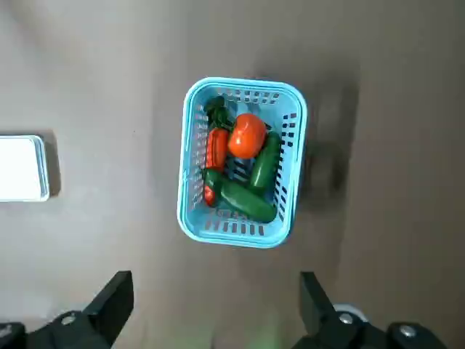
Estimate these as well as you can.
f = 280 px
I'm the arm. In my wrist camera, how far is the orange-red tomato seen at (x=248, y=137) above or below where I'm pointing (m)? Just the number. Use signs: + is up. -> 0.082
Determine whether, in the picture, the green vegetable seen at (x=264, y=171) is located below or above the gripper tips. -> Above
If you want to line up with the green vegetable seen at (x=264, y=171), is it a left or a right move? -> right
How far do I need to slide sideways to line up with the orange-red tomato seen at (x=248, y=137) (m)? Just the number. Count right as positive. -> 0.035
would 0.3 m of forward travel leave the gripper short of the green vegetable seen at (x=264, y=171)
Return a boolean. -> True
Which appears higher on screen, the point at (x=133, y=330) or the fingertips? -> The fingertips
